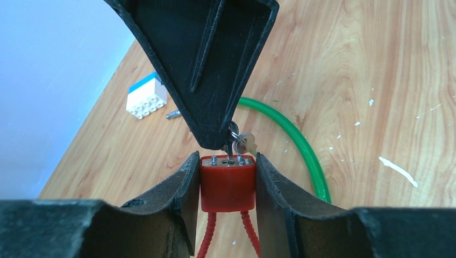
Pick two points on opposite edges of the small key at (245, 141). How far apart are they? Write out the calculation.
Actual span ≈ 1.2 cm
Opposite edges: (245, 153), (246, 132)
Apparent span = √((246 − 245)² + (153 − 132)²) = 21 px
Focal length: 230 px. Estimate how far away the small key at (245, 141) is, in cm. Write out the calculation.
Distance = focal length × actual span ÷ apparent span = 230 × 1.2 ÷ 21 = 13.1 cm
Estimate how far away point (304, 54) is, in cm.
30.0
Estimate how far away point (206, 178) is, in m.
0.131
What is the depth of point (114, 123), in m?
0.460
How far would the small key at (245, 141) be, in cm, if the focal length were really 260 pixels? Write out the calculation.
Distance = focal length × actual span ÷ apparent span = 260 × 1.2 ÷ 21 = 14.9 cm
